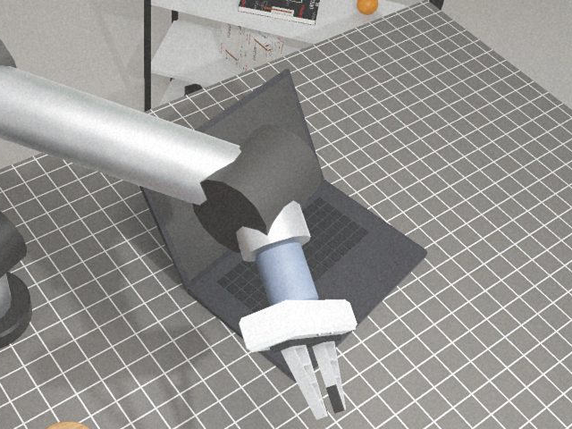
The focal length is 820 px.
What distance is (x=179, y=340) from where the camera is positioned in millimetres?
1241

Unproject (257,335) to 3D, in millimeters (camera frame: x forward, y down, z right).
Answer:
(788, 116, -27)

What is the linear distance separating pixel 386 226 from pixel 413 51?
52.7 cm

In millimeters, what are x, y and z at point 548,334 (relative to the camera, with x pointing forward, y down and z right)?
(1337, 194, 424)

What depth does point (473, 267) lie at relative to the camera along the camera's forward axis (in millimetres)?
1409

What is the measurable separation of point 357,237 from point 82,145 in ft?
2.173

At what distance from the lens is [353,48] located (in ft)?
5.791

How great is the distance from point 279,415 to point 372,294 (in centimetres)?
26.3

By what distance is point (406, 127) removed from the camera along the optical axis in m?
1.621

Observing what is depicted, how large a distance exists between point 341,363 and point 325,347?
0.367 meters

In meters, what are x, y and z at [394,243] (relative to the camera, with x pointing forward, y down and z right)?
(1.406, 0.050, 0.185)

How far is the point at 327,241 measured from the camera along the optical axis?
1.389 meters

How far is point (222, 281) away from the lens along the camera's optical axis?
1307 millimetres

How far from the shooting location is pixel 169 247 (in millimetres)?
1254

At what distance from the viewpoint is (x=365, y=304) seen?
1315mm

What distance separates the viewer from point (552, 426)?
122.8cm
